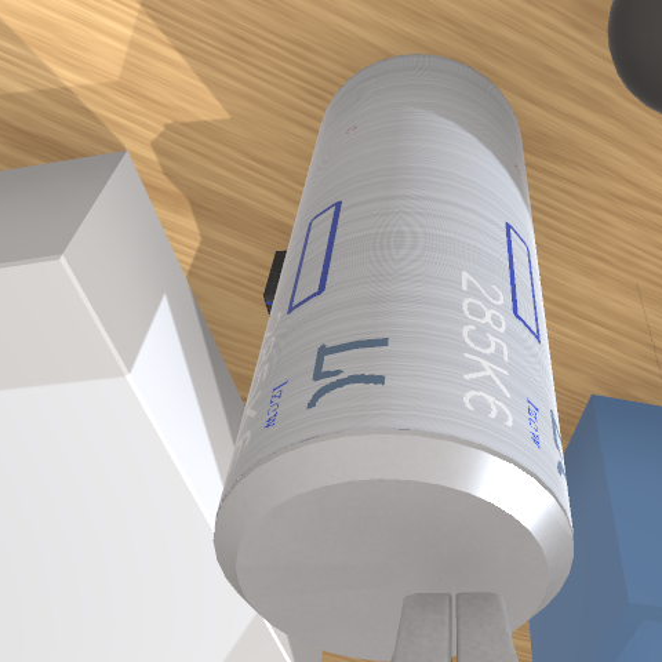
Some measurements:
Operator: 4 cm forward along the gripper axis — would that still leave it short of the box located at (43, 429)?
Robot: Yes.
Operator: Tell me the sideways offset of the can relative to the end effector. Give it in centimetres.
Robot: Left 0.7 cm.
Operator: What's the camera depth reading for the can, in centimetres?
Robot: Approximately 11.7 cm.
